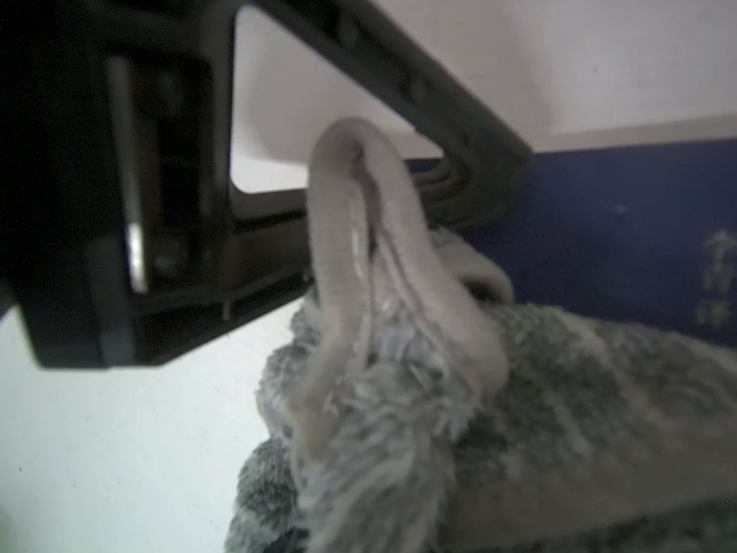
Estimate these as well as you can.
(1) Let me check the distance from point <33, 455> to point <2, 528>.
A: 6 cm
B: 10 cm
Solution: B: 10 cm
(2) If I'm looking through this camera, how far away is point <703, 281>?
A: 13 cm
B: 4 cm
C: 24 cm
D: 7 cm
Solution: D: 7 cm
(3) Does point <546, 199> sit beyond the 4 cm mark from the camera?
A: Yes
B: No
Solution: A: Yes
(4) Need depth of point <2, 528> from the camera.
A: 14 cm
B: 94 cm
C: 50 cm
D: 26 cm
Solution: D: 26 cm
